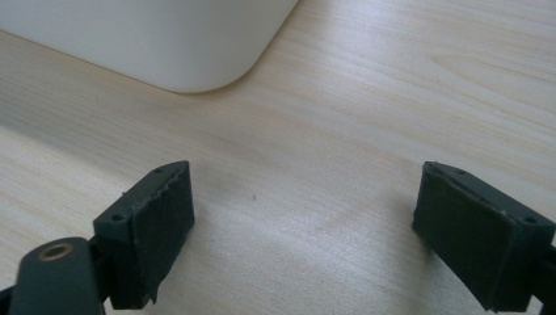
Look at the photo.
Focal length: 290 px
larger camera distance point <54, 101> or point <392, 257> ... Point <54, 101>.
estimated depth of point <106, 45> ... 112 millimeters.
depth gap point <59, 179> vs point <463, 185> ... 39 millimeters.
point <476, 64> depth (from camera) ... 139 millimeters.
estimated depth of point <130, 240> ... 59 millimeters.
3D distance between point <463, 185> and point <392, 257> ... 37 millimeters.
